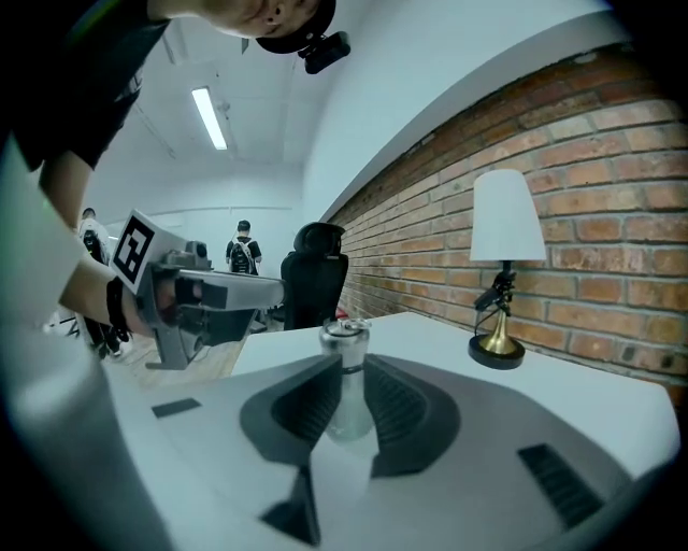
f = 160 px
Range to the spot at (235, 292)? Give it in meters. 0.108 meters
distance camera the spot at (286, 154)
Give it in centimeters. 282.7 centimeters
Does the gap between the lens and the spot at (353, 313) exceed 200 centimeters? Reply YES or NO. NO
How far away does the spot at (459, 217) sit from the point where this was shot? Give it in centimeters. 45.2 centimeters
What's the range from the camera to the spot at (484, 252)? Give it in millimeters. 252 millimeters
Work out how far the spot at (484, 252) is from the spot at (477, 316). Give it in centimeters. 26.0 centimeters
